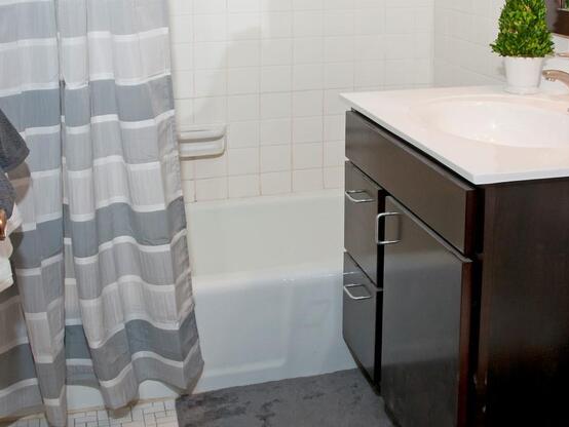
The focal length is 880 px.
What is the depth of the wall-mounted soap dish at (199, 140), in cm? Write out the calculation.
Edge pixels: (178, 142), (226, 142)
True size ≈ 15.9 cm
Size in the image = 226 - 178 = 48 px
Depth = focal length · true size / size in the image = 880 · 15.9 / 48 = 291.5 cm
